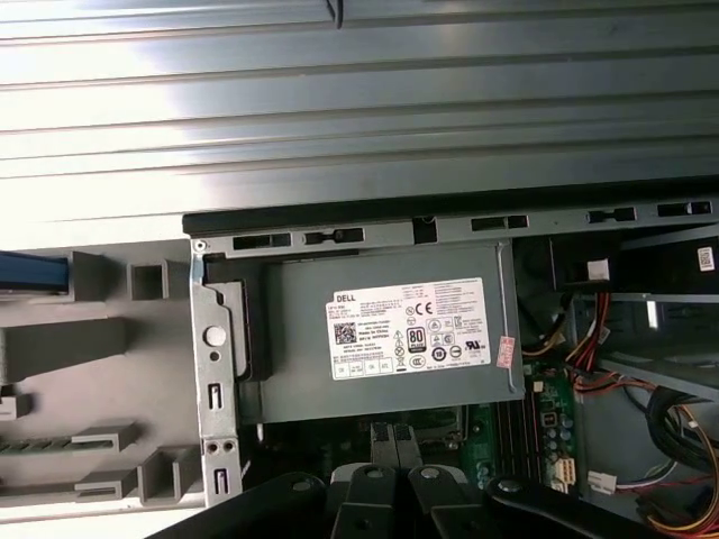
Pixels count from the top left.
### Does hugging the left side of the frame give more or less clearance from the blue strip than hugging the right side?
less

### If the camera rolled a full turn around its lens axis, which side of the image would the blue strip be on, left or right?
left

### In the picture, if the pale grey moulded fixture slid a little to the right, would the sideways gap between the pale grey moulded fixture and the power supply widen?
no

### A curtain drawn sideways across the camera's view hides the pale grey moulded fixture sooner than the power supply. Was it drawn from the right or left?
left

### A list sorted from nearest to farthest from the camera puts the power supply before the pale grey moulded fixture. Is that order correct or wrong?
correct

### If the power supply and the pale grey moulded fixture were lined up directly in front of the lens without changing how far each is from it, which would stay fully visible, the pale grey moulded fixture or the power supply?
the power supply

